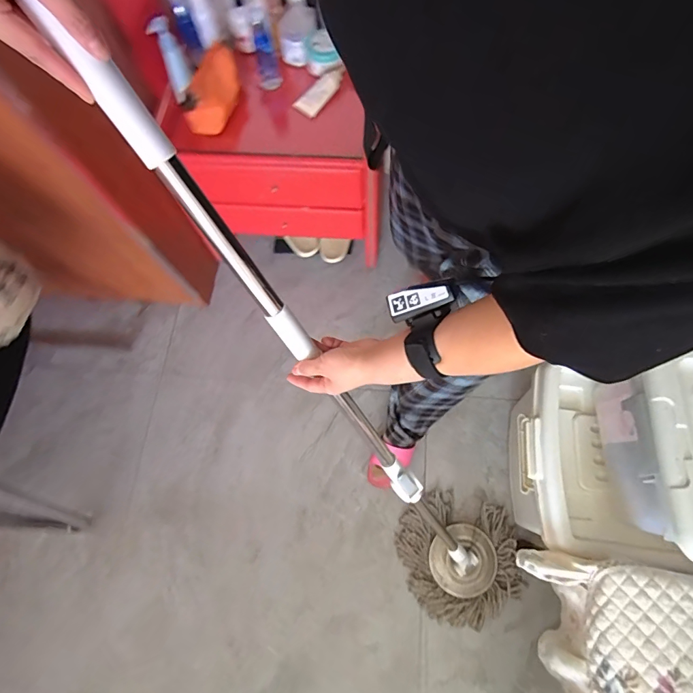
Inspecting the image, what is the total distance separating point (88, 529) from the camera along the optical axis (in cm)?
111.4

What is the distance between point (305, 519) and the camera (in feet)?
3.558

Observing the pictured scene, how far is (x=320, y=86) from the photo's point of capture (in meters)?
0.941

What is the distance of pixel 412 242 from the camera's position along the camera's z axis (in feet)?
2.355

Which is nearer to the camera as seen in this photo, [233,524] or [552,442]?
[552,442]

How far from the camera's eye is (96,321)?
51.68 inches

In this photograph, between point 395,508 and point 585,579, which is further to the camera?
point 395,508

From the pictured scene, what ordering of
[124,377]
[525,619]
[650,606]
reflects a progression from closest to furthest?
[650,606] < [525,619] < [124,377]

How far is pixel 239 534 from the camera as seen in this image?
3.528 feet

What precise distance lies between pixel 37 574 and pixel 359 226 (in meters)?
1.261

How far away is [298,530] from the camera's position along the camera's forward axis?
1075mm

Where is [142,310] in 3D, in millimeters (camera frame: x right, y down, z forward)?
(-655, -115, 1333)

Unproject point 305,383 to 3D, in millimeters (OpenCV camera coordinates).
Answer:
(-53, 48, 541)

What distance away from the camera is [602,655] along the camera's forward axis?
62.1 cm

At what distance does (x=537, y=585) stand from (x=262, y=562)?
670mm

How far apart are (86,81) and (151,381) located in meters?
1.067

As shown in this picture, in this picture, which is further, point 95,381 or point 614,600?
point 95,381

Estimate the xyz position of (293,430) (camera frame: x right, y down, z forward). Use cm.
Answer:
(-15.2, 23.9, 117.8)

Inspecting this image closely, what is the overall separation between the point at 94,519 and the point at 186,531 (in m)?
0.265

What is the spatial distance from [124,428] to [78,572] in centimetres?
37.8

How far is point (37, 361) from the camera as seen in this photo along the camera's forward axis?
126.4 centimetres

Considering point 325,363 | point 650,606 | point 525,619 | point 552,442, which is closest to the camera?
point 325,363

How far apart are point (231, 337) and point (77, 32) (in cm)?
103.5
